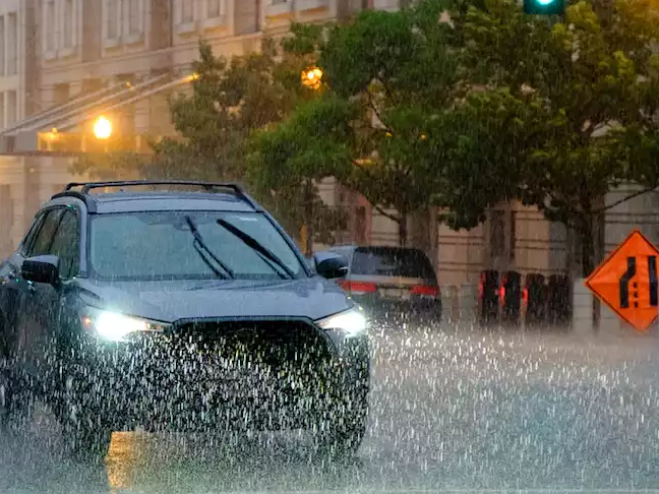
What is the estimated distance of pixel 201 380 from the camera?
49.1ft

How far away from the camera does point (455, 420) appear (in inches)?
783

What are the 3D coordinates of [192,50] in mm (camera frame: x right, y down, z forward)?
(-4351, -6257, 71627)

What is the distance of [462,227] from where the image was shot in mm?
43868

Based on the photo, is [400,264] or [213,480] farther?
[400,264]

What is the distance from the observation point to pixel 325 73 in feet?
159

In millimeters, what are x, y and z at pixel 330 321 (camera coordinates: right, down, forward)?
(4, 511, 15392)

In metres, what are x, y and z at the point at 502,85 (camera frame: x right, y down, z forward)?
(3.15, -2.93, 41.29)

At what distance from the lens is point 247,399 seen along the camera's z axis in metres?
15.1

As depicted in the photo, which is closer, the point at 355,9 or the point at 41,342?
the point at 41,342

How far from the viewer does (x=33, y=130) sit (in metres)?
66.9

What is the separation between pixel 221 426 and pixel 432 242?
4074 centimetres

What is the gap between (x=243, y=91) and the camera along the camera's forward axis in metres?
56.6

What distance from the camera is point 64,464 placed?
15513 millimetres

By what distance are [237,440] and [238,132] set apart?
39.6 m

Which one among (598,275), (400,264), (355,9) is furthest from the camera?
(355,9)

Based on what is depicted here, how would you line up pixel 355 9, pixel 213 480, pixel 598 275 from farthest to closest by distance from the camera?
pixel 355 9
pixel 598 275
pixel 213 480

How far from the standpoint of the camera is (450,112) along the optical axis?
43177mm

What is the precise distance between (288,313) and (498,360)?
51.4 feet

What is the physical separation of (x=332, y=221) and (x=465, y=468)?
123 ft

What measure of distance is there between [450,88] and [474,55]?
17.4ft

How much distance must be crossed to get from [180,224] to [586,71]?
25072 mm

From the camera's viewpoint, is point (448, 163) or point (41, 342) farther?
point (448, 163)
